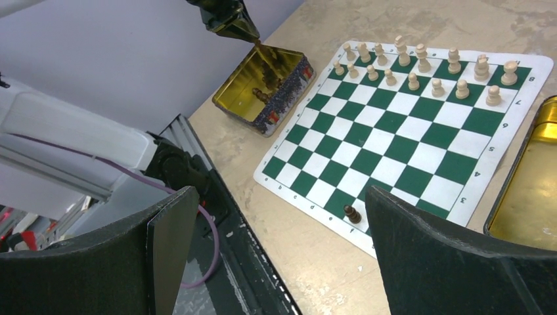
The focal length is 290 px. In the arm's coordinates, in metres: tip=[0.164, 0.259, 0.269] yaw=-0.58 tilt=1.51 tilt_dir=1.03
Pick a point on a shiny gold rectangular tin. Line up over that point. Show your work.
Shiny gold rectangular tin: at (521, 222)
Where the gripper would land: (395, 282)
Error right in the picture: about 0.139 m
Error up in the picture: about 0.043 m
Picture right, in the arm's axes = (cos(yaw), sin(yaw)) = (cos(-0.58), sin(-0.58)) = (0.836, -0.548)
Picture up, in the arm's axes = (-sin(yaw), cos(yaw)) = (0.548, 0.836)
Move = error right * picture right + error up * picture up = 0.139 * (0.836, -0.548) + 0.043 * (0.548, 0.836) = (0.140, -0.040) m
New position = tip + move = (0.164, 0.259) + (0.140, -0.040) = (0.304, 0.219) m
Distance to move = sqrt(0.140^2 + (-0.040)^2) = 0.146 m
Already lined up (within 0.02 m)? 0.146 >= 0.02, so no
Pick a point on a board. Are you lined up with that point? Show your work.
Board: at (372, 134)
Where the gripper would land: (395, 282)
Error right in the picture: about 0.011 m (as if seen from straight overhead; perspective puts the point's pixel left of the landing spot)
Error up in the picture: about 0.214 m
Picture right, in the arm's axes = (cos(yaw), sin(yaw)) = (cos(-0.58), sin(-0.58)) = (0.836, -0.548)
Picture up, in the arm's axes = (-sin(yaw), cos(yaw)) = (0.548, 0.836)
Move = error right * picture right + error up * picture up = 0.011 * (0.836, -0.548) + 0.214 * (0.548, 0.836) = (0.126, 0.173) m
New position = tip + move = (0.164, 0.259) + (0.126, 0.173) = (0.290, 0.432) m
Distance to move = sqrt(0.126^2 + 0.173^2) = 0.214 m
Lined up (within 0.02 m)? 0.214 >= 0.02, so no
